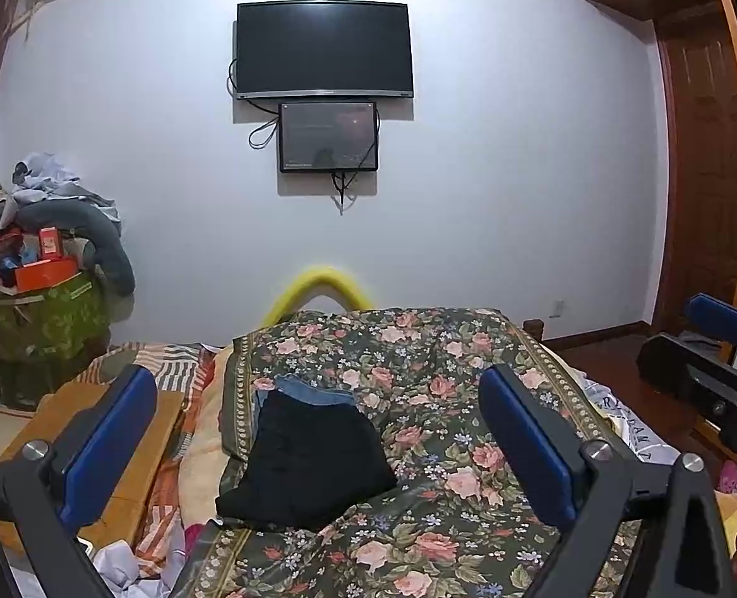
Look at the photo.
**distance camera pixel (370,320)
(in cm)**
Around 103.0 cm.

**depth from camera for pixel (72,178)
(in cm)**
Roughly 127.9 cm.

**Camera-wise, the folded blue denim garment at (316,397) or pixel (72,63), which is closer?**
It looks like the folded blue denim garment at (316,397) is nearer.

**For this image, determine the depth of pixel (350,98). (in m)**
I'd estimate 1.439 m.

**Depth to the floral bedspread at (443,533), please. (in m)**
Roughly 0.383 m from the viewpoint.

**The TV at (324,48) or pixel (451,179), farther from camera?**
Pixel (451,179), I'd say.

